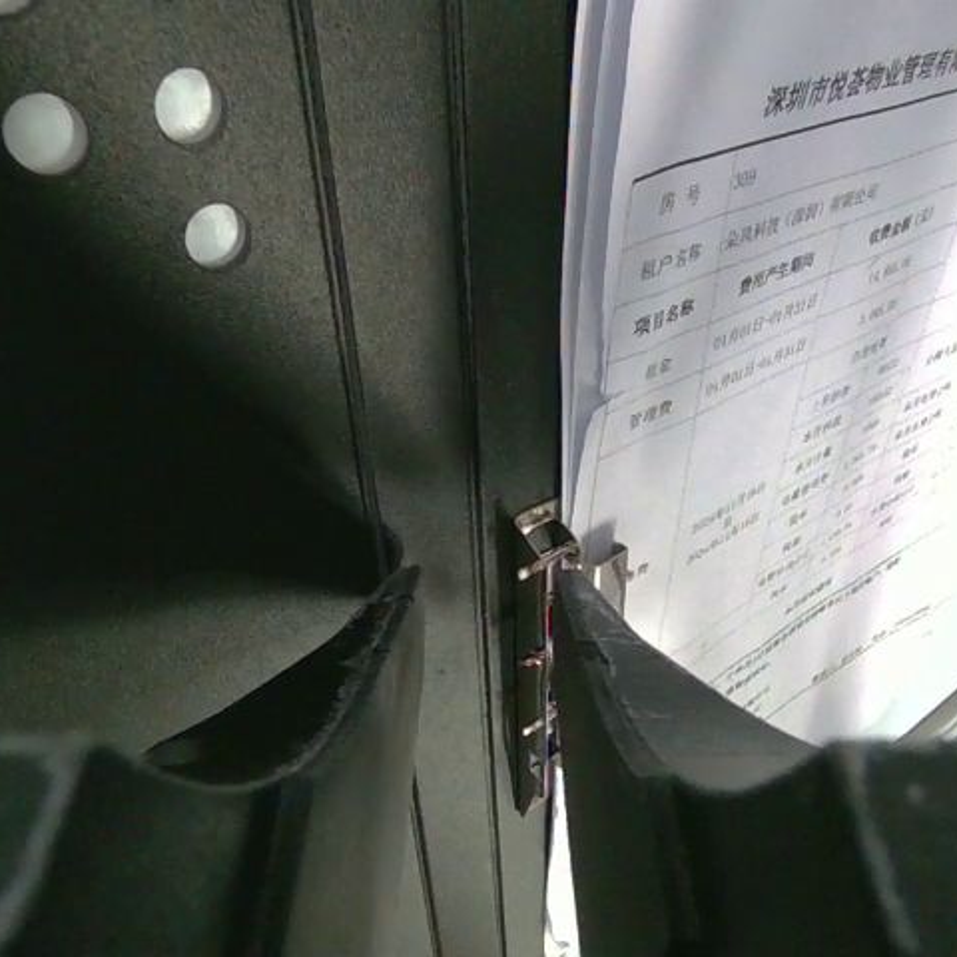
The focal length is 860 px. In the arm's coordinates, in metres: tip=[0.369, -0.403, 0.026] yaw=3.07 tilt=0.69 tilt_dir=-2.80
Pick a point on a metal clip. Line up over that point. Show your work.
Metal clip: pixel (549, 549)
Going straight down, the gripper lands at: (452, 559)
Offset right in the image ≈ 0.019 m
Offset up in the image ≈ -0.004 m
Image right, in the arm's axes = (cos(yaw), sin(yaw)) = (cos(3.07), sin(3.07)) = (-0.997, 0.072)
Image up, in the arm's axes = (-sin(yaw), cos(yaw)) = (-0.072, -0.997)
Move = offset right · image right + offset up · image up = 0.019 · (-0.997, 0.072) + (-0.004) · (-0.072, -0.997) = (-0.019, 0.005) m
Target = tip + move = (0.369, -0.403) + (-0.019, 0.005) = (0.350, -0.398) m
Distance to move = √((-0.019)² + 0.005²) = 0.01965 m
Lined up to begin with (within 0.02 m)? 0.01965 < 0.02, so yes
